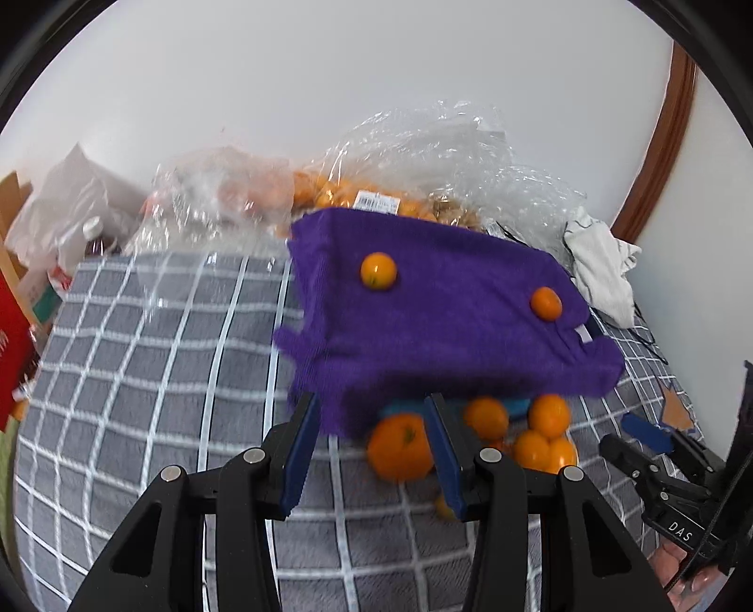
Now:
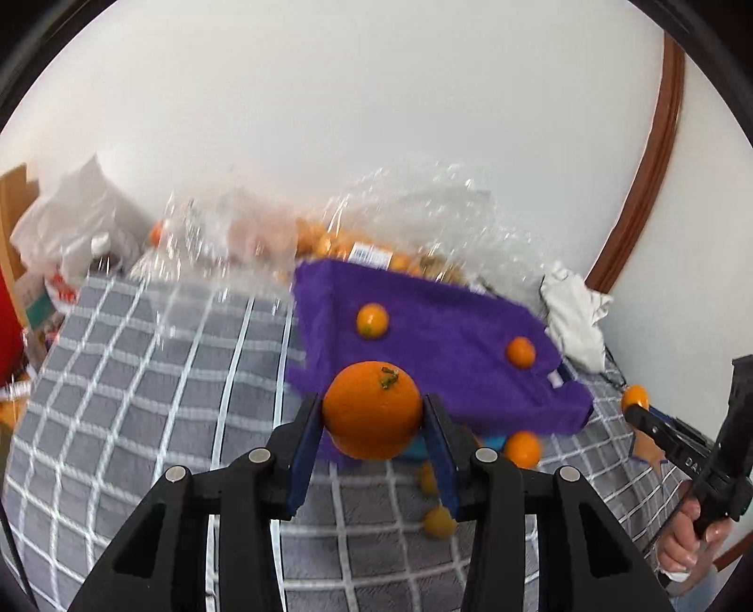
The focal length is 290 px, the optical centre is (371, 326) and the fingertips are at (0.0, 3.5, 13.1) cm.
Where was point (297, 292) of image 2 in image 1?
[293, 247]
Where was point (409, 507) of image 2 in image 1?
[417, 485]
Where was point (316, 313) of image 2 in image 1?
[313, 268]
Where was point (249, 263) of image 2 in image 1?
[241, 223]
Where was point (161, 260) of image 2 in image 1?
[148, 230]
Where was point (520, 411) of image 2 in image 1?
[546, 370]
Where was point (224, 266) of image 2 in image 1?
[215, 228]
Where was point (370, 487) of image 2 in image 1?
[373, 461]
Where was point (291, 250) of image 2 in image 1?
[287, 204]
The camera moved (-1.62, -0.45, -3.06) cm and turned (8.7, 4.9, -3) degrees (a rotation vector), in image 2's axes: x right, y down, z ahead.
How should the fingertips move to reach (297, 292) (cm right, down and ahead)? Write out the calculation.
Match in image 1: (293, 247)
Lens distortion: too large to triangulate
Depth: about 28.5 cm
Right of the camera: about -7.5 cm
Down from the camera: about -3.5 cm
Offset = (right, down, depth) - fingertips = (-7.5, -3.5, 28.5) - (0.0, 3.5, 13.1) = (-7.5, -7.0, 15.4) cm
Between the fingers? no
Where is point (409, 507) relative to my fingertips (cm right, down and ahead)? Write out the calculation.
Match in image 1: (417, 485)
Lens distortion: too large to triangulate
Depth: about 17.9 cm
Right of the camera: about 2.7 cm
Down from the camera: about 13.1 cm
Offset = (right, down, depth) - fingertips = (2.7, 13.1, 17.9) - (0.0, 3.5, 13.1) = (2.7, 9.6, 4.8) cm
Between the fingers? no
